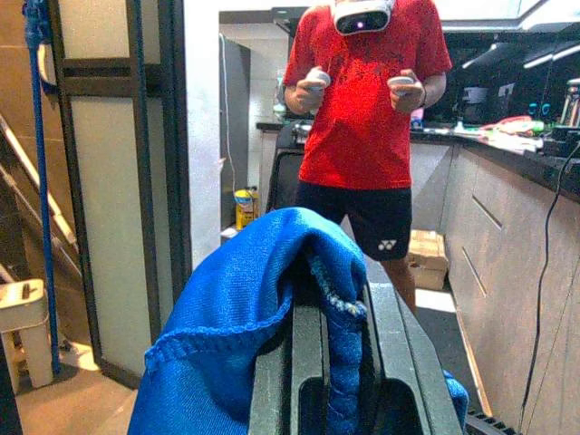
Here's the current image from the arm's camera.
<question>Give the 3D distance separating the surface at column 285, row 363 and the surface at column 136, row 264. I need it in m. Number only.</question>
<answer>1.049</answer>
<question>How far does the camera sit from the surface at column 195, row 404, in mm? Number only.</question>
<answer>77</answer>
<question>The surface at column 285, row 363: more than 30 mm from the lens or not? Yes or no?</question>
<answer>Yes.</answer>
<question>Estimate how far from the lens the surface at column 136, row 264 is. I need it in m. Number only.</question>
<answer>1.023</answer>
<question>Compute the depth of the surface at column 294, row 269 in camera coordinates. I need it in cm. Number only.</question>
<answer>8.2</answer>
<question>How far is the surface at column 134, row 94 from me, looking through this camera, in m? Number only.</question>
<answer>0.885</answer>
